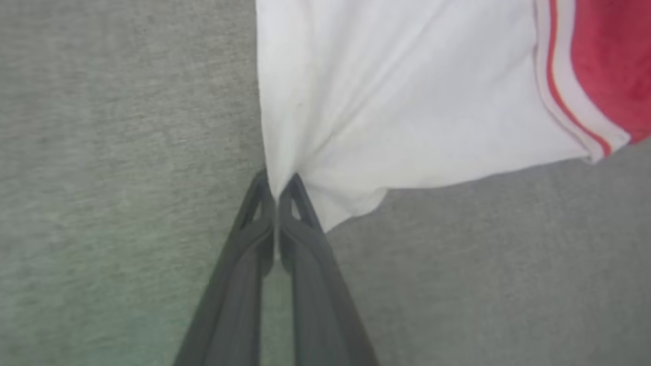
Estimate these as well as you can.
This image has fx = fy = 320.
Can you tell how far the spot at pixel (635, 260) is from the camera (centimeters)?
approximately 13.6 centimeters
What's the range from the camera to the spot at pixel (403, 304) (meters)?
approximately 0.115 meters
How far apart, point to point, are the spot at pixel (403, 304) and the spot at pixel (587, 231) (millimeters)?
approximately 79 millimeters
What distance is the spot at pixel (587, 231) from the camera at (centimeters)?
approximately 13.0 centimeters
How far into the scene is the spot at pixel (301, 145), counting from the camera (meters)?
approximately 0.102 meters
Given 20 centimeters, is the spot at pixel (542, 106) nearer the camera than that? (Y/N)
Y
